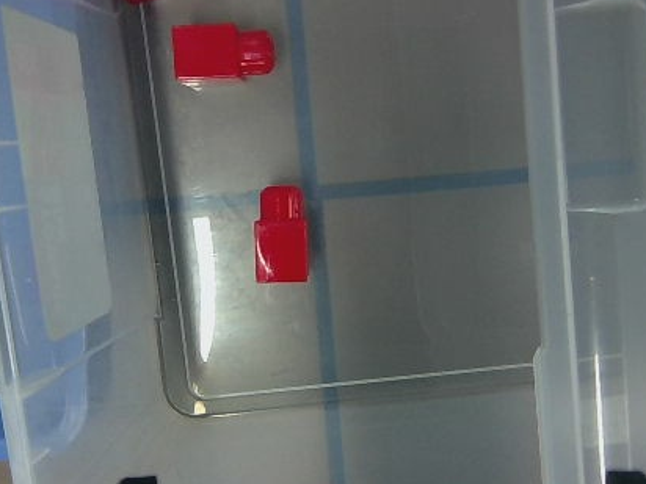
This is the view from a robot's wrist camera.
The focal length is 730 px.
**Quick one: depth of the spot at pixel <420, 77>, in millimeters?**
From the lens, the spot at pixel <420, 77> is about 456 millimeters away.

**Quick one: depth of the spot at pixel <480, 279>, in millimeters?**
From the lens, the spot at pixel <480, 279> is about 471 millimeters away.

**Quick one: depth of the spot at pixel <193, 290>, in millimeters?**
From the lens, the spot at pixel <193, 290> is about 470 millimeters away.

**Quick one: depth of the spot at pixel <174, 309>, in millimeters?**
From the lens, the spot at pixel <174, 309> is about 472 millimeters away.

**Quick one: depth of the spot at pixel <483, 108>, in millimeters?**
From the lens, the spot at pixel <483, 108> is about 459 millimeters away.

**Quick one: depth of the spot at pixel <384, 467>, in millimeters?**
From the lens, the spot at pixel <384, 467> is about 485 millimeters away.

